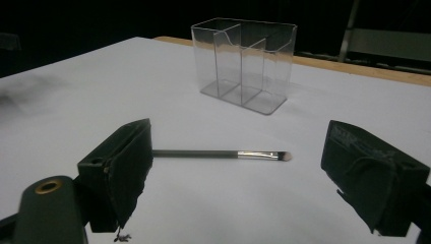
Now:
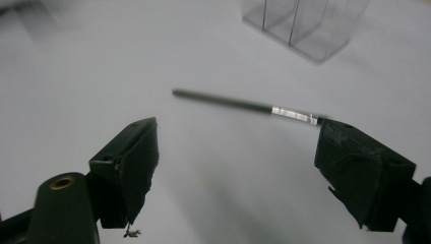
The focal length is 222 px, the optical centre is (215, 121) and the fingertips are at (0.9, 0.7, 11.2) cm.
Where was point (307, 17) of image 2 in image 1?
[251, 87]
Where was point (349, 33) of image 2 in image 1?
[284, 93]
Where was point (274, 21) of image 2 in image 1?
[226, 92]
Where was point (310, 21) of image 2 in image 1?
[254, 89]
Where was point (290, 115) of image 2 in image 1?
[255, 156]
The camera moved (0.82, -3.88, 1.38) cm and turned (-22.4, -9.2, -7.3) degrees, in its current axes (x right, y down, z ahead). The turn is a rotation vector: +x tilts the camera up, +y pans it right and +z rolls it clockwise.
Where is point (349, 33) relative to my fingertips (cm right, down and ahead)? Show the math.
Same point in image 1: (284, 93)
Lens distortion: small
With the camera's turn undone = (284, 93) rotated by (22.4, 9.2, 7.3) degrees = (349, 3)
Shift in y = 3 - 33 = -30 px
Pixels from centre = 3 - 121 = -118 px
Depth = (focal length × move down - pixels from centre × move ahead) / shift = (222 × (-3.88) - (-118) × 1.38) / (-30) = (-861.36 - (-162.84)) / (-30) = -698.52 / (-30) = 23.3 cm
Right of the camera ≈ 14.2 cm
Down from the camera ≈ -9.4 cm
From the fingertips = (right, down, depth) - fingertips = (14.2, -9.4, 23.3) - (0.9, 0.7, 11.2) = (13.3, -10.1, 12.1) cm
Would the fingertips close on that exact spot? no
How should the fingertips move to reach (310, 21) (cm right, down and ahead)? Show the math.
Same point in image 1: (254, 89)
Lens distortion: small
With the camera's turn undone = (254, 89) rotated by (22.4, 9.2, 7.3) degrees = (312, -5)
Shift in y = -5 - 21 = -26 px
Pixels from centre = -5 - 121 = -126 px
Depth = (focal length × move down - pixels from centre × move ahead) / shift = (222 × (-3.88) - (-126) × 1.38) / (-26) = (-861.36 - (-173.88)) / (-26) = -687.48 / (-26) = 26.4 cm
Right of the camera ≈ 11.5 cm
Down from the camera ≈ -12.0 cm
From the fingertips = (right, down, depth) - fingertips = (11.5, -12.0, 26.4) - (0.9, 0.7, 11.2) = (10.6, -12.7, 15.2) cm
Would the fingertips close on that exact spot? no
